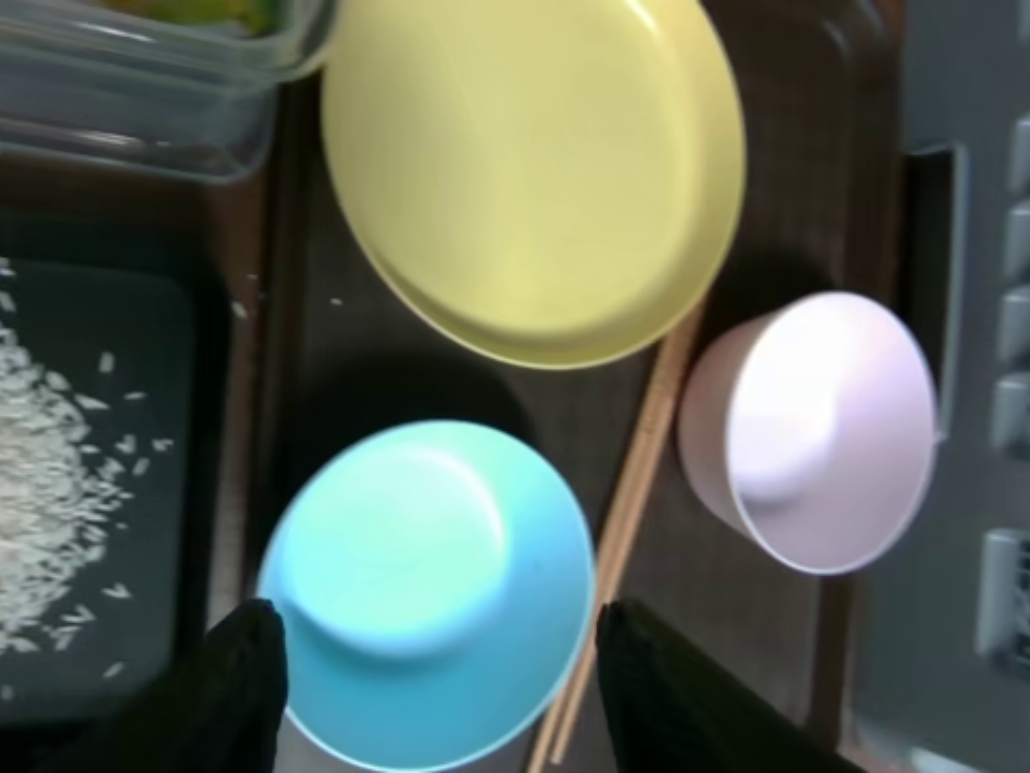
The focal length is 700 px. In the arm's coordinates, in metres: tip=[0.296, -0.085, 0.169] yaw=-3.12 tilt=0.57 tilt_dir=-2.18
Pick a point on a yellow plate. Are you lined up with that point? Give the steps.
Yellow plate: at (533, 117)
Going straight down, the gripper lands at: (266, 473)
Error right in the image ≈ 0.104 m
Error up in the image ≈ 0.145 m
Image right, in the arm's axes = (cos(yaw), sin(yaw)) = (cos(-3.12), sin(-3.12)) = (-1.000, -0.022)
Image up, in the arm's axes = (-sin(yaw), cos(yaw)) = (0.022, -1.000)
Move = error right * image right + error up * image up = 0.104 * (-1.000, -0.022) + 0.145 * (0.022, -1.000) = (-0.101, -0.147) m
Goal = tip + move = (0.296, -0.085) + (-0.101, -0.147) = (0.195, -0.232) m
Distance to move = sqrt((-0.101)^2 + (-0.147)^2) = 0.178 m
Lined up (within 0.02 m)? 0.178 >= 0.02, so no
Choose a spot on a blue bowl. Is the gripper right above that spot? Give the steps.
Blue bowl: at (428, 559)
Going straight down, the gripper lands at: (266, 473)
Error right in the image ≈ 0.064 m
Error up in the image ≈ -0.037 m
Image right, in the arm's axes = (cos(yaw), sin(yaw)) = (cos(-3.12), sin(-3.12)) = (-1.000, -0.022)
Image up, in the arm's axes = (-sin(yaw), cos(yaw)) = (0.022, -1.000)
Move = error right * image right + error up * image up = 0.064 * (-1.000, -0.022) + (-0.037) * (0.022, -1.000) = (-0.065, 0.036) m
Goal = tip + move = (0.296, -0.085) + (-0.065, 0.036) = (0.231, -0.049) m
Distance to move = sqrt((-0.065)^2 + 0.036^2) = 0.074 m
Lined up (within 0.02 m)? 0.074 >= 0.02, so no
